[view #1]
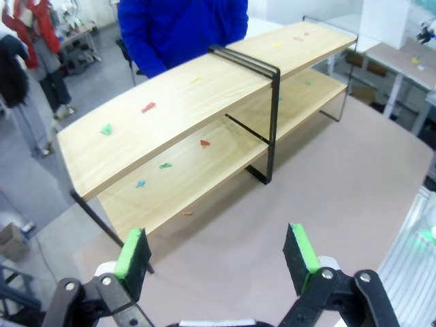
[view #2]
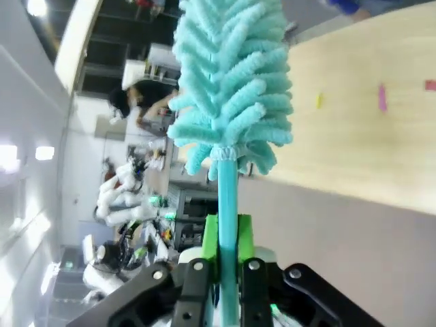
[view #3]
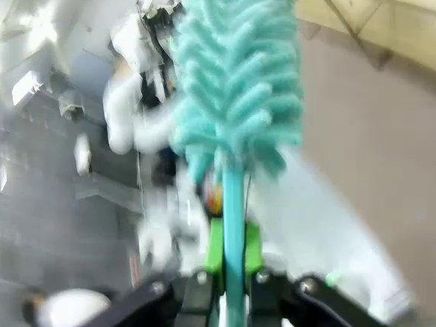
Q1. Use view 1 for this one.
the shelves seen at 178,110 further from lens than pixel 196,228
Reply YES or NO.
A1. NO

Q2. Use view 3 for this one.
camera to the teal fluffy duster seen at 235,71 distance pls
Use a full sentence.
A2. The camera's distance to the teal fluffy duster seen at 235,71 comes out to 11.1 cm.

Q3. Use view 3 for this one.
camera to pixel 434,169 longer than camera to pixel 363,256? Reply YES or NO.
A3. NO

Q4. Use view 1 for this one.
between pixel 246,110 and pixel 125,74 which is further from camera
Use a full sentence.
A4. Of pixel 246,110 and pixel 125,74, the more distant from the viewpoint is pixel 125,74.

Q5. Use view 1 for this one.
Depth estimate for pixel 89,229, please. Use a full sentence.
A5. Relative to the camera, pixel 89,229 sits at a depth of 155.9 cm.

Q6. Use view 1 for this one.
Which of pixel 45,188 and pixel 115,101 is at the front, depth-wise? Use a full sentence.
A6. Weighing pixel 45,188 against pixel 115,101 for camera distance, the nearer is pixel 115,101.

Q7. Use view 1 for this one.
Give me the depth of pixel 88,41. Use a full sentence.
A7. The camera sees pixel 88,41 at a depth of 329.1 cm.

